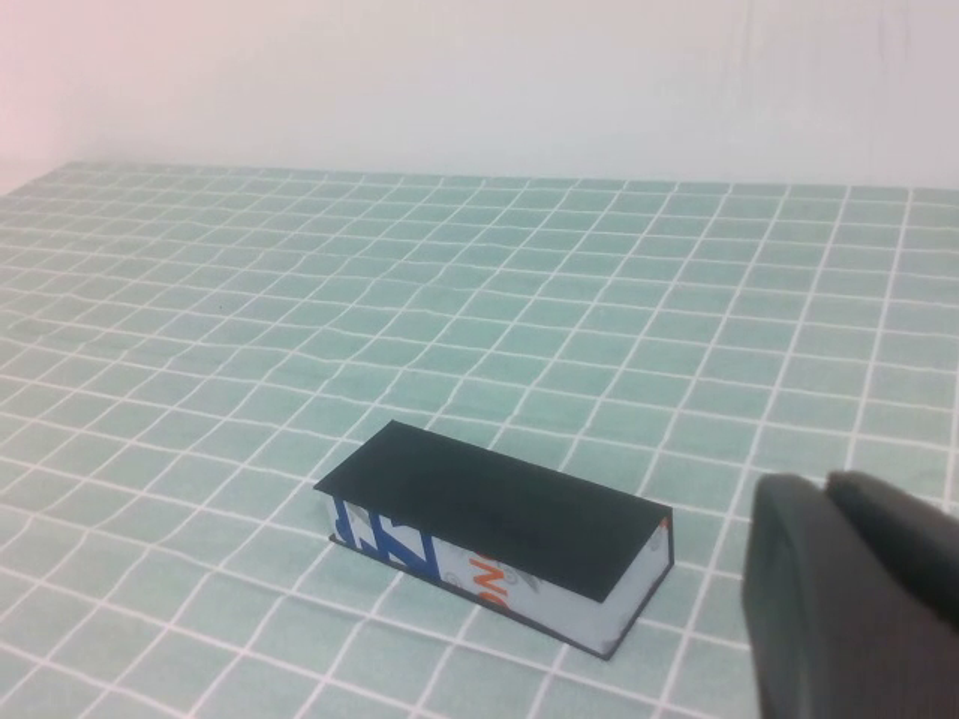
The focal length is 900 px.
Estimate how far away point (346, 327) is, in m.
0.689
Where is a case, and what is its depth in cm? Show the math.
Position in the image: (495, 531)
Edges: (348, 457), (655, 592)
Span in pixels = sqrt((655 - 348)^2 + (592 - 457)^2) = 335 px
True span ≈ 17.3 cm
Distance from the camera = focal length * true span / span in pixels = 900 * 17.3 / 335 = 46.5 cm
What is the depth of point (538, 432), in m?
0.544
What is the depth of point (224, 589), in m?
0.468
